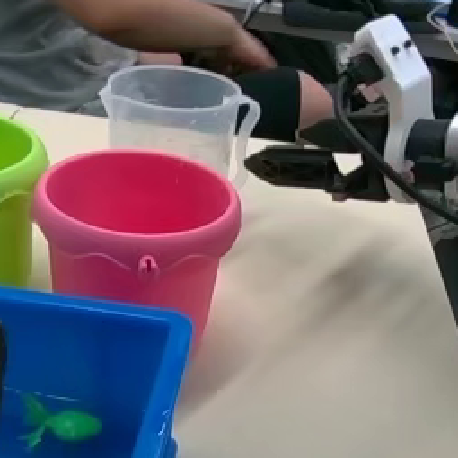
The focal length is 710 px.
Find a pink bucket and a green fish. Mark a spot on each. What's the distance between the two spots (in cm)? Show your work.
Pink bucket: pixel (135, 239), depth ≈ 35.1 cm
Green fish: pixel (70, 424), depth ≈ 33.4 cm
Difference across the image ≈ 9.3 cm
Depth difference = 35.1 - 33.4 = 1.7 cm
Straight-line distance = √(difference across the image² + depth difference²) = √(9.3² + 1.7²) = 9.5 cm
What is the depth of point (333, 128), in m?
0.505
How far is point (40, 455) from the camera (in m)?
0.329
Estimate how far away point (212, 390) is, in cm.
39.3
